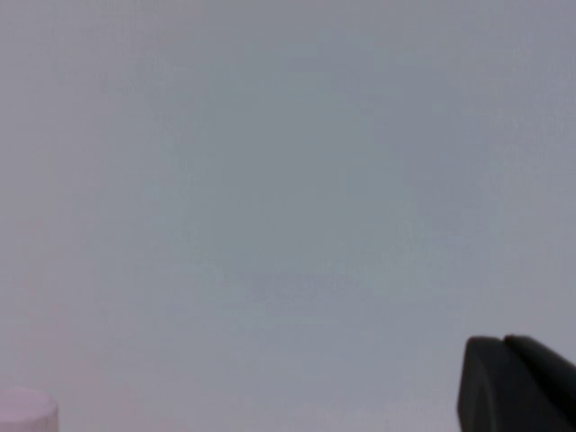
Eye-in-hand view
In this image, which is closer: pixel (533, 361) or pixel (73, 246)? Pixel (533, 361).
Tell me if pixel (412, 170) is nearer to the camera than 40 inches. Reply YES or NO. YES.
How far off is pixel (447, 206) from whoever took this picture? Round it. 20 inches.
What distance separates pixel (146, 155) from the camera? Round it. 20 inches.
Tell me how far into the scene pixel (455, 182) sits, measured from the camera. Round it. 20 inches.
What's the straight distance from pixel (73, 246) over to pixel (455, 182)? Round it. 15 inches.
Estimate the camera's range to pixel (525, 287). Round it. 20 inches.
